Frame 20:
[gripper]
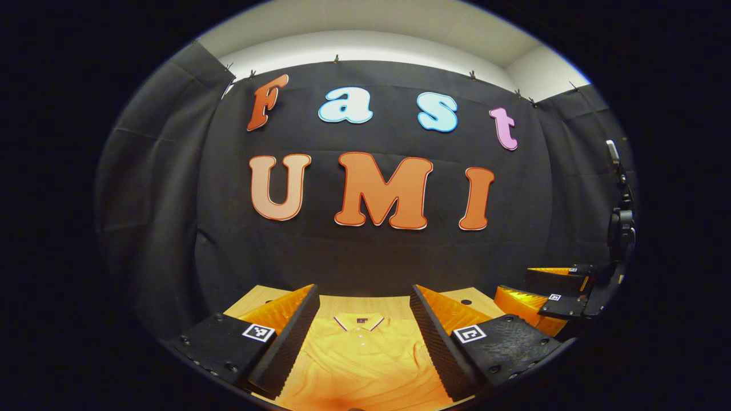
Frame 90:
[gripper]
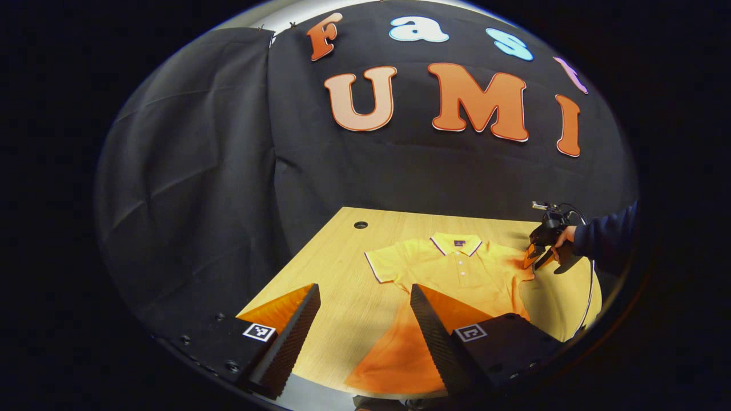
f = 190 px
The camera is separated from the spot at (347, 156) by thirty inches.
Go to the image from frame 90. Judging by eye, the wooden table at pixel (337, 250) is twenty-three inches from the camera.
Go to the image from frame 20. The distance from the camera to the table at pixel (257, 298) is twenty-four inches.
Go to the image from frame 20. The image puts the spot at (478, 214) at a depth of twenty-eight inches.
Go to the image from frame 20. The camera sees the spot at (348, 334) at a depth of nineteen inches.
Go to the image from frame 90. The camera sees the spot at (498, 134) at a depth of nineteen inches.
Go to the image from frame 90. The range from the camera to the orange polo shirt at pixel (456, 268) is eighteen inches.
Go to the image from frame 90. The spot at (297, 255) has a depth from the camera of twenty-two inches.
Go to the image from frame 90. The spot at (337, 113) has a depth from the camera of twenty-seven inches.
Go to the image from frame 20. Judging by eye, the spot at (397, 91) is twenty-seven inches from the camera.
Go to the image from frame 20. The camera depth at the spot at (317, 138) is twenty-eight inches.
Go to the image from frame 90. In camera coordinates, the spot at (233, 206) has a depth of twenty-three inches.
